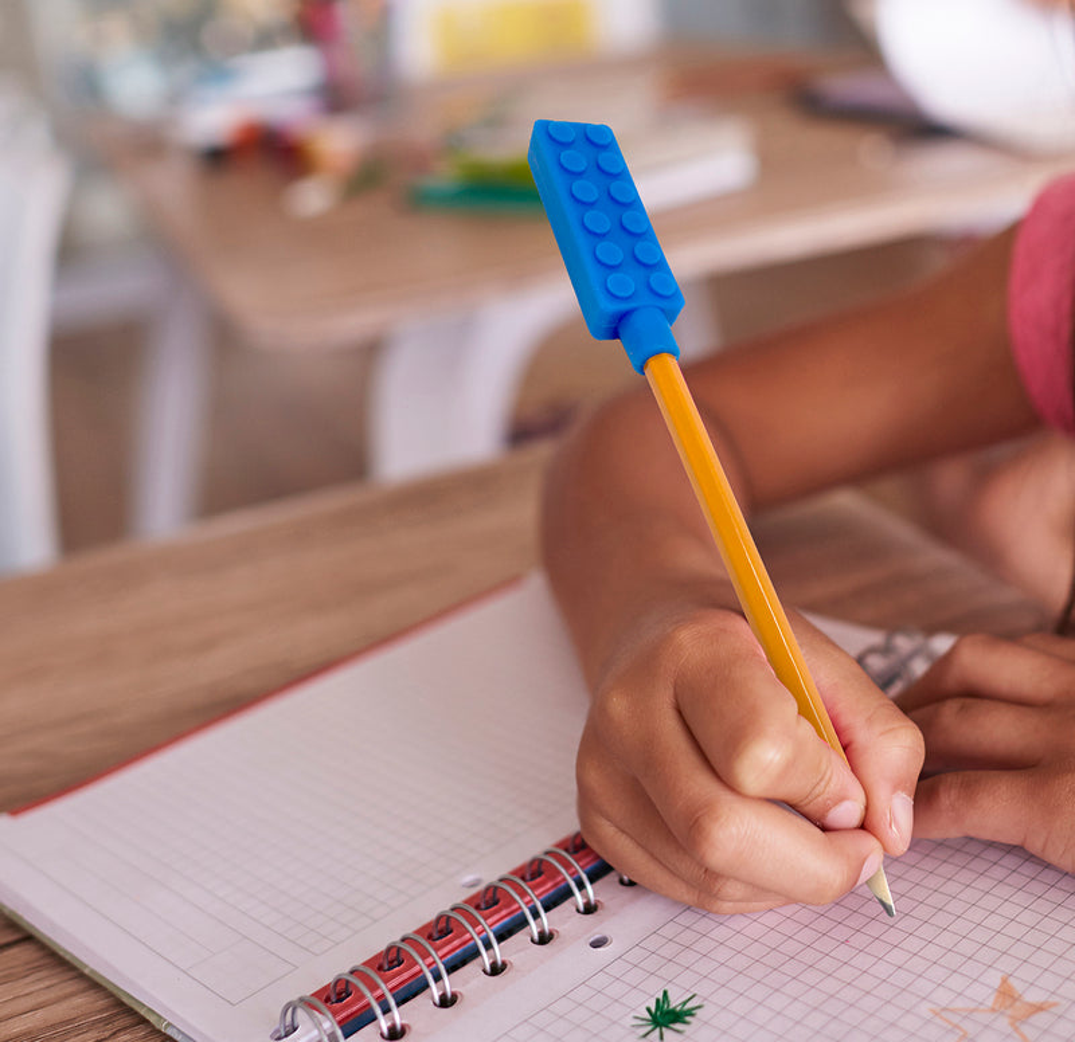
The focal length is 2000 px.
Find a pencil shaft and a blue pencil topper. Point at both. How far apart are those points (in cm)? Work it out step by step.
Pencil shaft: pixel (742, 556), depth ~ 41.6 cm
Blue pencil topper: pixel (606, 238), depth ~ 40.9 cm
Gap in the image plane ~ 7.1 cm
Depth gap = 41.6 - 40.9 = 0.7 cm
Straight-line distance = sqrt(gap in the image plane**2 + depth gap**2) = sqrt(7.1**2 + 0.7**2) = 7.1 cm
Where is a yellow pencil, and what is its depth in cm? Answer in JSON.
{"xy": [641, 324], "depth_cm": 41.2}
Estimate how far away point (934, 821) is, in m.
0.454
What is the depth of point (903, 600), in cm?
60.0
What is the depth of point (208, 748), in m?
0.543
